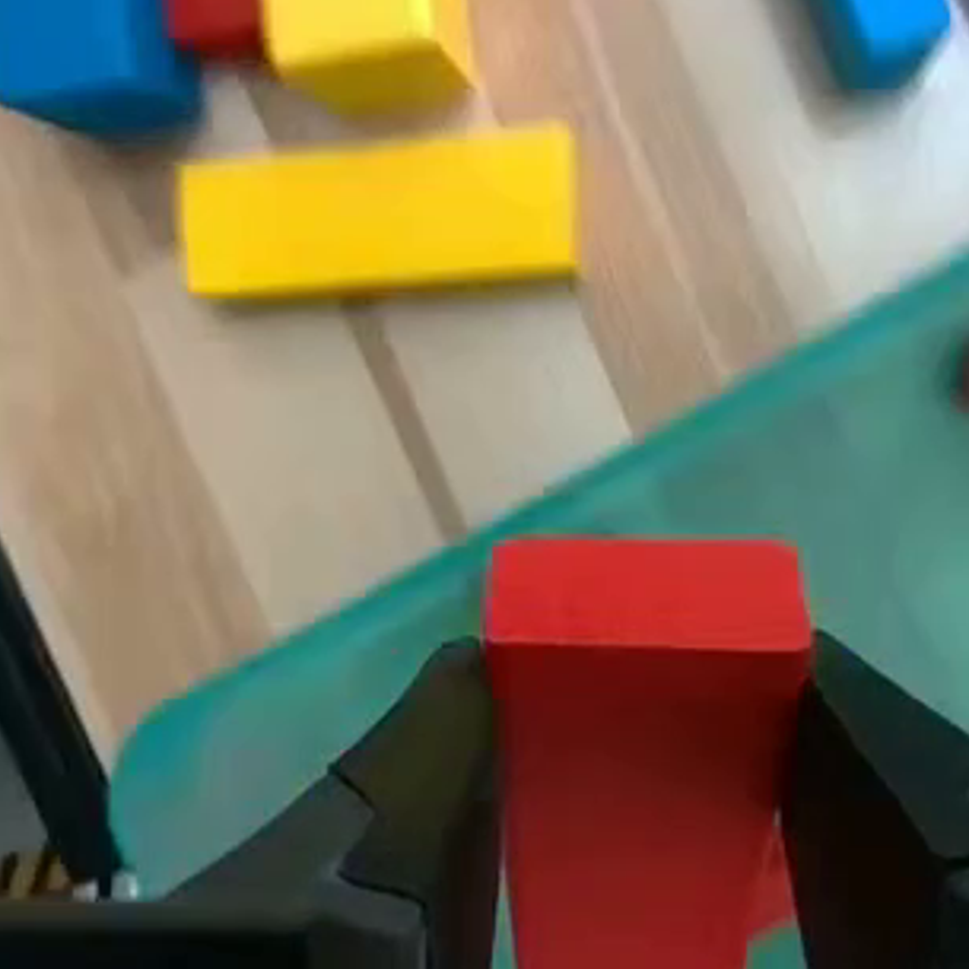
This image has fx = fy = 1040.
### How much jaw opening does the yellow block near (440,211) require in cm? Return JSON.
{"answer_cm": 2.5}

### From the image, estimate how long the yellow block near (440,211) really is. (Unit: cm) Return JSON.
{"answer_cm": 7.4}

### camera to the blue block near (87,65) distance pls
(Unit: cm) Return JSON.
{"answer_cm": 18.1}

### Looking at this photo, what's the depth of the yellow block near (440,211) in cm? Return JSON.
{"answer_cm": 18.5}

